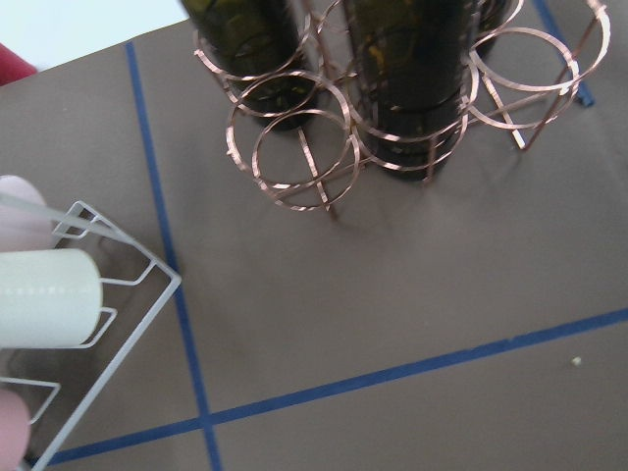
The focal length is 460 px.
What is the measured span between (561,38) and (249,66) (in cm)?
28.1

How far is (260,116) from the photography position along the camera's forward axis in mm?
399

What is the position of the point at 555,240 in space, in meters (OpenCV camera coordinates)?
(0.198, 0.002, 0.375)

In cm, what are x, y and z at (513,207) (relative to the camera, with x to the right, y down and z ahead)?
(16.8, -2.6, 38.6)

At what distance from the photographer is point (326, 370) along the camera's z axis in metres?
0.387

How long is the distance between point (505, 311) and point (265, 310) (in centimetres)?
20.2

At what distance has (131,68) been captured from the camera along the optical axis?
1.573ft

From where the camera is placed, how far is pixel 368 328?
1.272 ft

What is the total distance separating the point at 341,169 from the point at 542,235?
17.9 cm

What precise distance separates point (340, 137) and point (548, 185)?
184 millimetres

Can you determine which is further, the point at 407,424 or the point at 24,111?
the point at 24,111

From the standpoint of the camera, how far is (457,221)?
0.392m

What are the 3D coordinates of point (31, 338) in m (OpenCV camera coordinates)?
(-0.200, 0.071, 0.321)

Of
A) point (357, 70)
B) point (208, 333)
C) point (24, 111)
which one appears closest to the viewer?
point (357, 70)

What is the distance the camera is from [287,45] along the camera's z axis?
1.148 feet

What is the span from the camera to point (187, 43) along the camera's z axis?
47.3cm

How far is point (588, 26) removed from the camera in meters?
0.404

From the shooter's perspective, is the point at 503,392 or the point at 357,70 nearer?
the point at 357,70

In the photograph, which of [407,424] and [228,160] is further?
[228,160]

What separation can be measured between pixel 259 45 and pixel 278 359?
254 mm

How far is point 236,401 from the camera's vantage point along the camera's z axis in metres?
0.394

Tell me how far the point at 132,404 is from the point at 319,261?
211 millimetres

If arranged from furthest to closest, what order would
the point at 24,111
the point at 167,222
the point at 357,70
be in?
the point at 24,111 > the point at 167,222 > the point at 357,70
